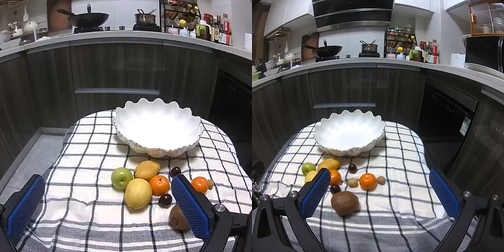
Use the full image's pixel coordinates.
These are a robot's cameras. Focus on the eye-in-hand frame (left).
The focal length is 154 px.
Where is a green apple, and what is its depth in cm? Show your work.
Pixel: (121, 177)
Edges: (114, 186), (127, 168)
Apparent span = √((127 − 114)² + (186 − 168)²) = 22 px
Actual span ≈ 4.8 cm
Depth = focal length × actual span ÷ apparent span = 154 × 4.8 ÷ 22 = 33.6 cm
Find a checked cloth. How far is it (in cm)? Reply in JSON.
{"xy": [99, 237], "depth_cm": 23.8}
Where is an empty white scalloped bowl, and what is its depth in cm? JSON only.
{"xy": [157, 126], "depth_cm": 52.9}
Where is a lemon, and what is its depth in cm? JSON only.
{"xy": [138, 193], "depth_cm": 26.9}
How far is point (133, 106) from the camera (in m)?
0.55
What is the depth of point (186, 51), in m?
0.79
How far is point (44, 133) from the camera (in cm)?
134.6
